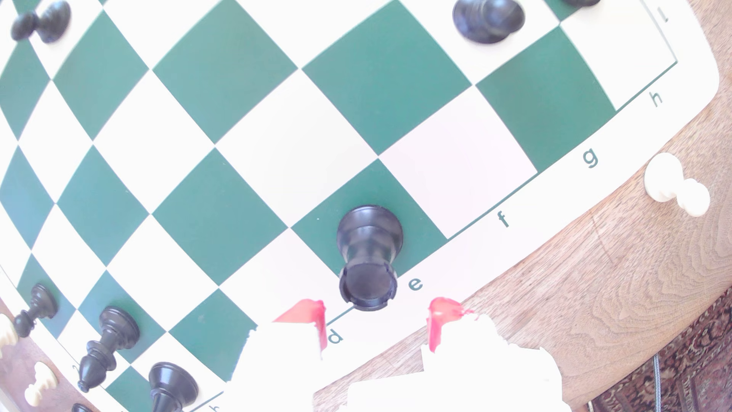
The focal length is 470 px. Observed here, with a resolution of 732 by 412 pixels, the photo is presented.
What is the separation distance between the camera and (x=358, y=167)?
148mm

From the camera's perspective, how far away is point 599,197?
154 millimetres

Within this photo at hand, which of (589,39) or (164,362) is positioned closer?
(589,39)

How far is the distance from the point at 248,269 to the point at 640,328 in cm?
17.5

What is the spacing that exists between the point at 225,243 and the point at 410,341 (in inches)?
3.07

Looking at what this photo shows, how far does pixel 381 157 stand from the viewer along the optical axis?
147mm

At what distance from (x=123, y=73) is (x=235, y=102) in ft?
0.153

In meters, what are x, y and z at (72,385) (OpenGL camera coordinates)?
(-0.177, -0.097, -0.189)

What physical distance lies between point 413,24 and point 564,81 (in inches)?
2.07

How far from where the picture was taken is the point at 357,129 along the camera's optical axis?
0.143 meters

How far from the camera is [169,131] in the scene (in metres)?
0.141

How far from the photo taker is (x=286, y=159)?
146 mm

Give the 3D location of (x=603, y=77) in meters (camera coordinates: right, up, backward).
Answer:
(0.074, 0.047, -0.138)

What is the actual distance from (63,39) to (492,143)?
0.166 m

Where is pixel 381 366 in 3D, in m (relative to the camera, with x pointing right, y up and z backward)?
(-0.001, -0.060, -0.180)

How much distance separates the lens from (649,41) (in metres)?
0.132

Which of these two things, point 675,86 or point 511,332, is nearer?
point 675,86

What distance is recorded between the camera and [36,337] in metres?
0.175

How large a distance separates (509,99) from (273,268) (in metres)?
0.097

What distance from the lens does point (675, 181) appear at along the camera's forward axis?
142 millimetres
